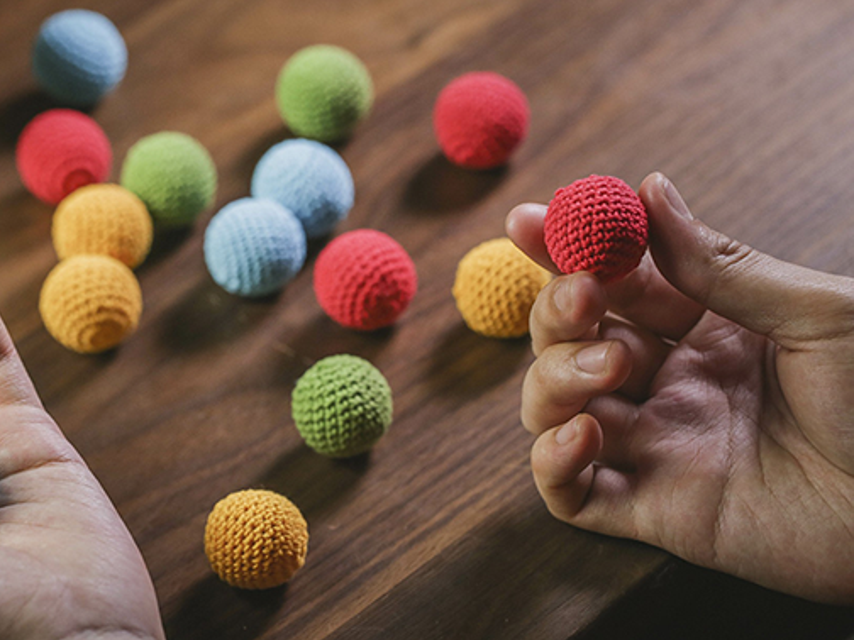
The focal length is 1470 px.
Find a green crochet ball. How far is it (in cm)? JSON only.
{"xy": [343, 405], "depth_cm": 40.2}
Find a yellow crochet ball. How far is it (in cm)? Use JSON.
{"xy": [256, 539], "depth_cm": 38.0}
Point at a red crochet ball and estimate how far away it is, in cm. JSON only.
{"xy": [597, 227], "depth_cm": 35.4}
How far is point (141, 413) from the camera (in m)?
0.431
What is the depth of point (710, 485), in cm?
37.9
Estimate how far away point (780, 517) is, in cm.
37.1
